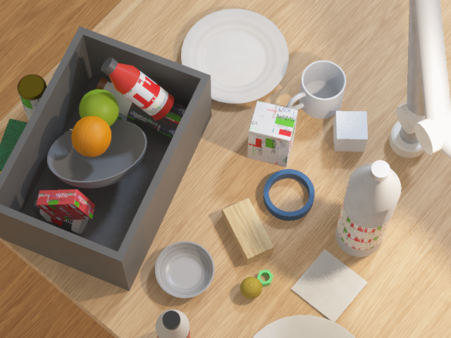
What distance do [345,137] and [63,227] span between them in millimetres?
546

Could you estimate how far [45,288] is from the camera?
2.873 metres

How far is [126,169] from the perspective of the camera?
2011 millimetres

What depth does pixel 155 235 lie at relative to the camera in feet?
6.893

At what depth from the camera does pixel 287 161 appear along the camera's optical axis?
213.1 cm

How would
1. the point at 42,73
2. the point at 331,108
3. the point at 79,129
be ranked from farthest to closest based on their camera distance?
the point at 42,73 > the point at 331,108 > the point at 79,129

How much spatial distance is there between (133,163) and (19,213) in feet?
0.816

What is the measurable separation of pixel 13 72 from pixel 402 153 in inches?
53.04

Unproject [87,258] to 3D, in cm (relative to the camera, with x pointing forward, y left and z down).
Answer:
(197.9, 24.0, 15.6)

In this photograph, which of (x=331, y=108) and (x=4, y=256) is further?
(x=4, y=256)

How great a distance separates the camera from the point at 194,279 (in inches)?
81.33

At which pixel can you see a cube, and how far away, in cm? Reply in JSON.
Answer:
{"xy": [350, 131], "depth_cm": 212.3}

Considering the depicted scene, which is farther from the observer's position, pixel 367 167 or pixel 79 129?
pixel 79 129

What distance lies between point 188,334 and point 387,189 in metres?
0.424

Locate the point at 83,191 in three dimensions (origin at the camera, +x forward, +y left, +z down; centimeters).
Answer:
(213.3, 26.6, 4.3)

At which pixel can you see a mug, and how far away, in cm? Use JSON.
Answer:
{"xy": [320, 90], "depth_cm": 221.6}

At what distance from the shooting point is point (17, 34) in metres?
3.156

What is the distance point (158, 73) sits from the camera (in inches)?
82.29

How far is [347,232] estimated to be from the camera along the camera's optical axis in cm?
200.9
